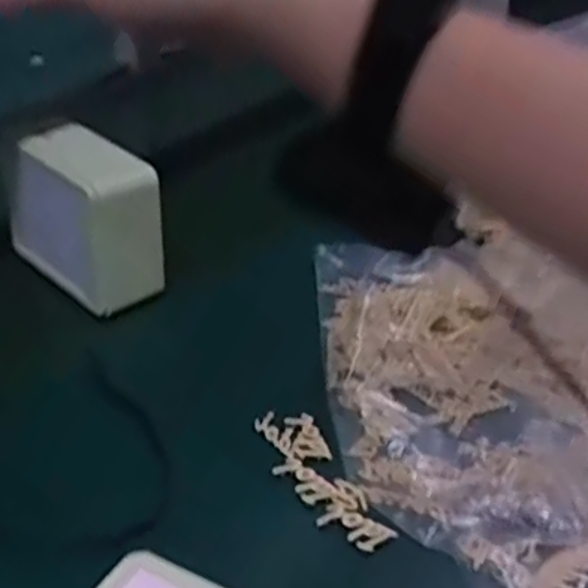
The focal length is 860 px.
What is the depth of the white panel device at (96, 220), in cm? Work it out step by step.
Edge pixels: (91, 130), (92, 313)
Real span ≈ 13.3 cm
Span in pixels = √((92 - 91)² + (313 - 130)²) = 183 px
Depth = focal length · real span / span in pixels = 860 · 13.3 / 183 = 62.5 cm
